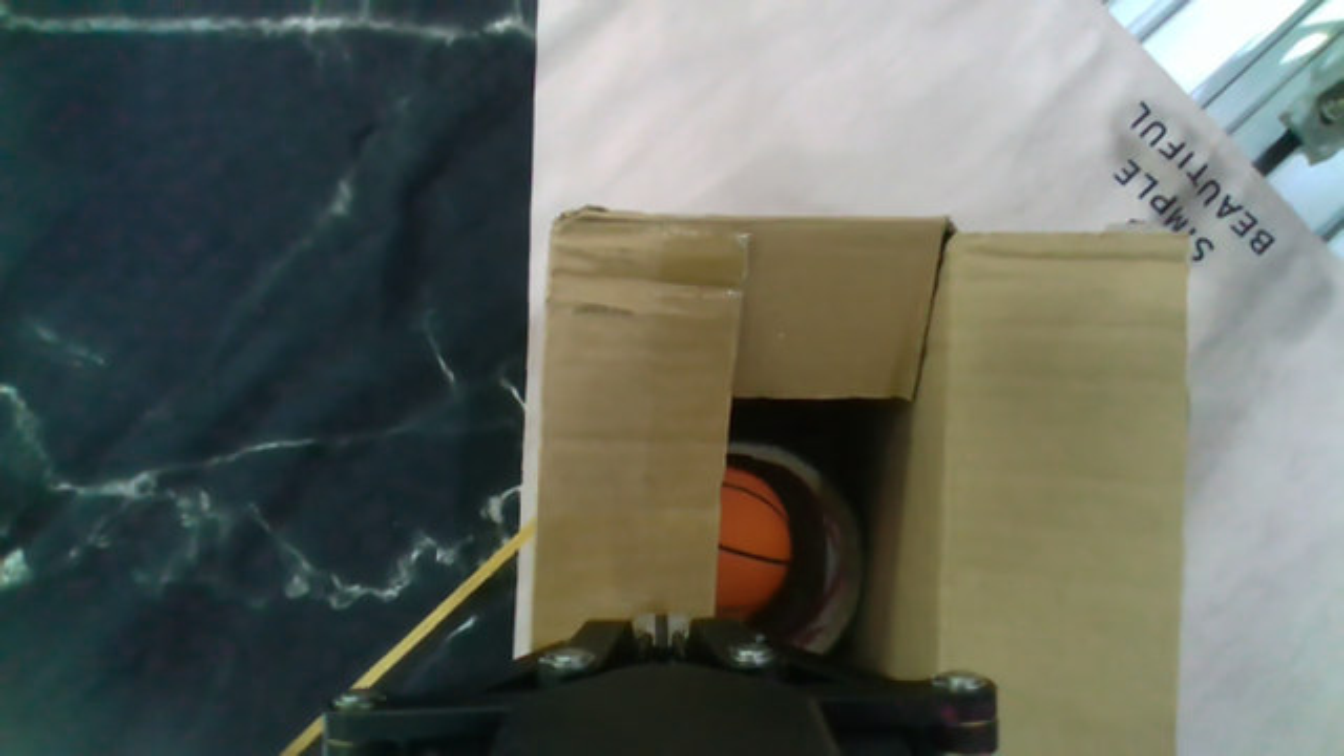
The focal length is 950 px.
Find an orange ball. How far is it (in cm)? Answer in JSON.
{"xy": [752, 542], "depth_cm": 33.5}
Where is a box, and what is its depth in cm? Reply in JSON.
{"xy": [1004, 332], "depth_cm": 25.4}
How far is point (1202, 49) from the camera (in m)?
0.417
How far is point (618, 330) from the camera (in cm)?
24.6
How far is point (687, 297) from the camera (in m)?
0.249
